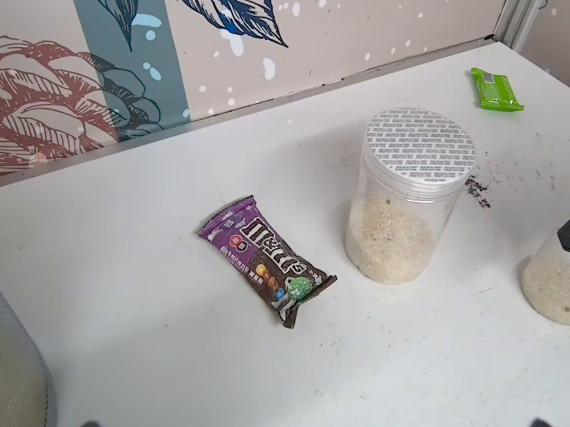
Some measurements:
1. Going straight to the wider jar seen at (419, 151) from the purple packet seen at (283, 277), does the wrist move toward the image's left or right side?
right
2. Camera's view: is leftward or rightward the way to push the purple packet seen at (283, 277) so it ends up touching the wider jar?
rightward
